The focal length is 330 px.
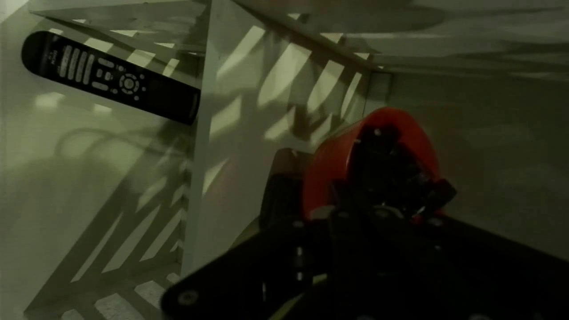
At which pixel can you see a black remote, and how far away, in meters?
(110, 79), 0.412 meters

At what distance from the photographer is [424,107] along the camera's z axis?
34.0 cm

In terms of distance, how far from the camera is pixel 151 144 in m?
0.510

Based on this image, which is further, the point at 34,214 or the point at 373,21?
the point at 34,214

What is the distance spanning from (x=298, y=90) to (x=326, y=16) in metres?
0.077

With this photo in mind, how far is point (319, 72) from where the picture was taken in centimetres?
27.8

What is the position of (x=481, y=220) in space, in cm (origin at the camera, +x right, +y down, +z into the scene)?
(18.9, 5.7, 31.7)

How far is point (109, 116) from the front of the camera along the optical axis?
448mm

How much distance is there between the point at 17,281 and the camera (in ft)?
1.340

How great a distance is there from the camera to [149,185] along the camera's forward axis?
52.5 centimetres

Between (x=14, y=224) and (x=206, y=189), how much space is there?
13.26 inches

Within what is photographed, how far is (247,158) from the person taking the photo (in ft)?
0.751

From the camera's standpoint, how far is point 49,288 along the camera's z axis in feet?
1.442

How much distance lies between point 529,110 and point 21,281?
595 mm

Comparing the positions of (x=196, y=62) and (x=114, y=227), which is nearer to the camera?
(x=114, y=227)

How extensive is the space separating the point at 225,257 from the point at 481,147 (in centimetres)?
29.8

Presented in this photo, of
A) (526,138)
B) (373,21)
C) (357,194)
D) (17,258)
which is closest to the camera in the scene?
(357,194)

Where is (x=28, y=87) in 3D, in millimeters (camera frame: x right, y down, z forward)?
(-292, -84, 369)
